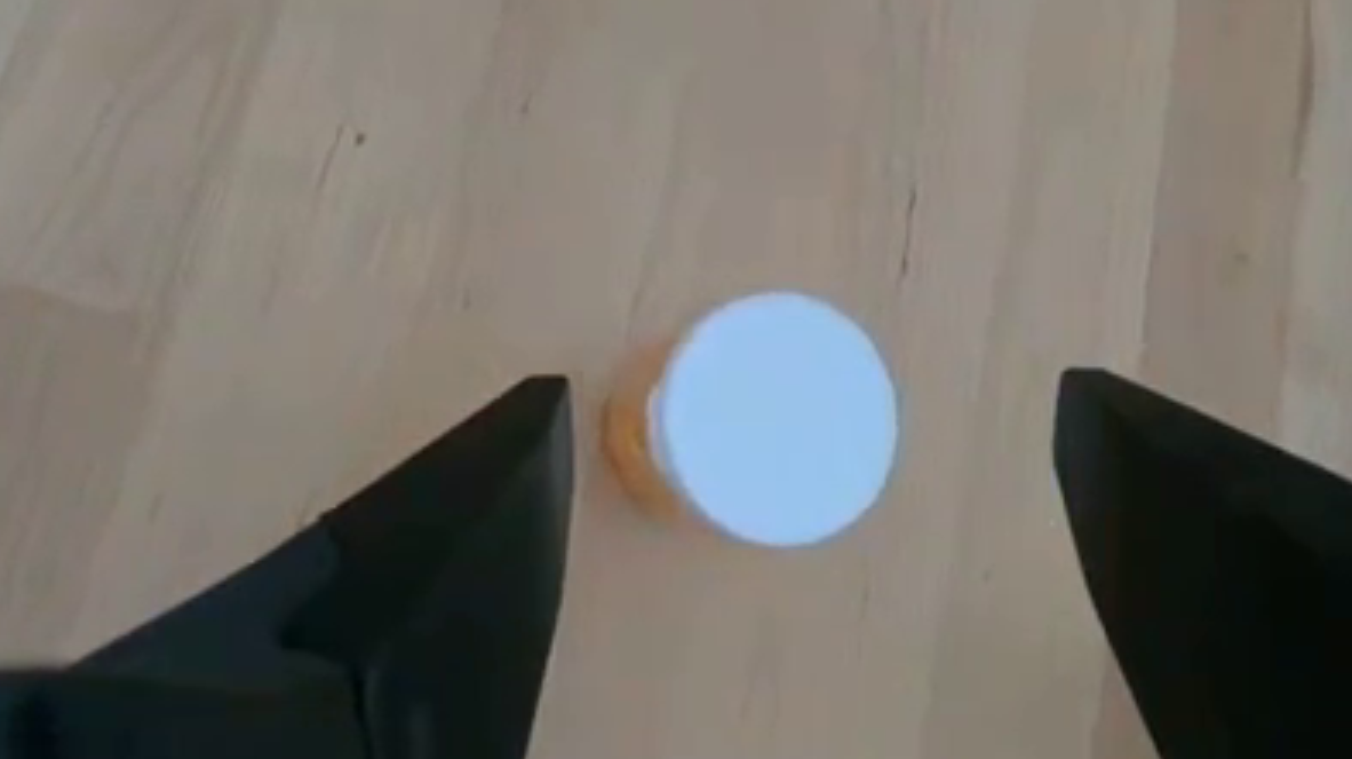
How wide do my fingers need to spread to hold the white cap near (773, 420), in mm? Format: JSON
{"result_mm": 46}

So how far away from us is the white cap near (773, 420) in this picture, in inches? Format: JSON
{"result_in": 7.9}

